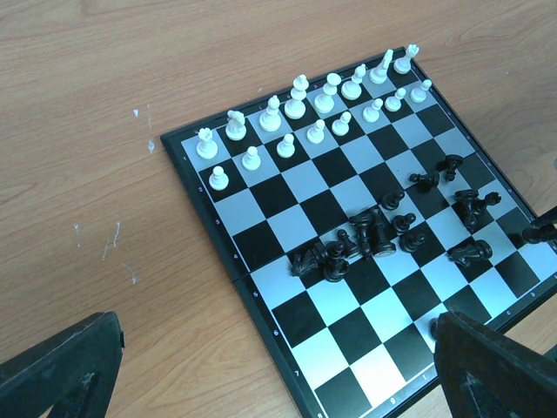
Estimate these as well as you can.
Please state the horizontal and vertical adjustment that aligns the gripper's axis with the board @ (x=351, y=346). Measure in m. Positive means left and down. (-0.055, +0.128)
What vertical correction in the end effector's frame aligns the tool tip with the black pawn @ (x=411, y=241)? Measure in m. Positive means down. +0.069
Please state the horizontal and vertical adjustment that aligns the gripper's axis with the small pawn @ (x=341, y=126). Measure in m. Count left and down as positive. (-0.058, -0.010)
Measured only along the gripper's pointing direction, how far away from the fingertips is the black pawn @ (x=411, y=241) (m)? 0.172
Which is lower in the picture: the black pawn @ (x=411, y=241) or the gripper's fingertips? The gripper's fingertips
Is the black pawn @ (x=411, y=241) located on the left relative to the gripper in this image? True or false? False
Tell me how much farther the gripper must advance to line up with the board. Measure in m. 0.116
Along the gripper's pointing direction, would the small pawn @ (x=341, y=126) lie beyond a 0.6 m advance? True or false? False
